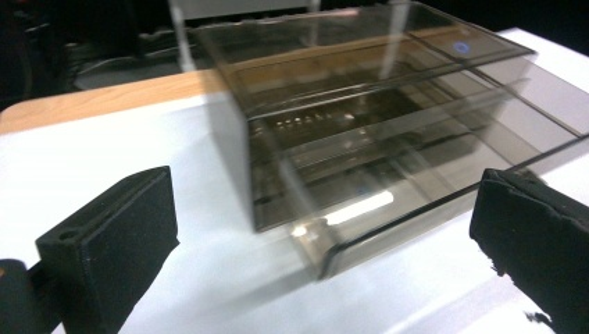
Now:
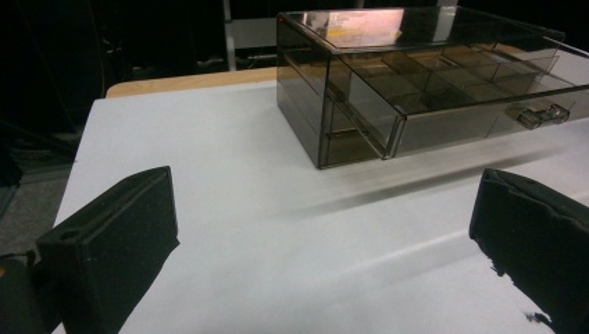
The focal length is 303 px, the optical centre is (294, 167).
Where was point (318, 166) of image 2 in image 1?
[256, 228]
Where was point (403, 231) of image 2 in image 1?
[354, 321]
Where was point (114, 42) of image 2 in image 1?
[36, 15]
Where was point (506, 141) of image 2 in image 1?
[470, 166]
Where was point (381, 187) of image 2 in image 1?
hidden
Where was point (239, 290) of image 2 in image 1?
out of view
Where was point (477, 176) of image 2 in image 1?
[439, 222]
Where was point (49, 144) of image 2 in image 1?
out of view
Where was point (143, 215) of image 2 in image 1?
on the gripper
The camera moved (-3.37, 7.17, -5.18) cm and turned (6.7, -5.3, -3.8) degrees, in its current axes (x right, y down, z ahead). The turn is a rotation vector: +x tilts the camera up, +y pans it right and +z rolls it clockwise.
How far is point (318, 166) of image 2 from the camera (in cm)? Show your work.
Same point in image 1: (256, 228)
Lens distortion: small
Without the rotation = (256, 228) rotated by (-6.7, 5.3, 3.8) degrees = (278, 263)
Parallax in y = 263 - 166 = 97 px
Pixels from centre = 263 - 167 = 96 px
Depth = (focal length * move down - pixels from centre * move ahead) / parallax = (303 * 7.17 - 96 * (-5.18)) / 97 = (2172.51 - (-497.28)) / 97 = 2669.79 / 97 = 27.5 cm
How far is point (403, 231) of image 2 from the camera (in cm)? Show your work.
Same point in image 1: (354, 321)
Lens distortion: small
Without the rotation = (354, 321) rotated by (-6.7, 5.3, 3.8) degrees = (377, 378)
Parallax in y = 378 - 231 = 147 px
Pixels from centre = 378 - 167 = 211 px
Depth = (focal length * move down - pixels from centre * move ahead) / parallax = (303 * 7.17 - 211 * (-5.18)) / 147 = (2172.51 - (-1092.98)) / 147 = 3265.49 / 147 = 22.2 cm
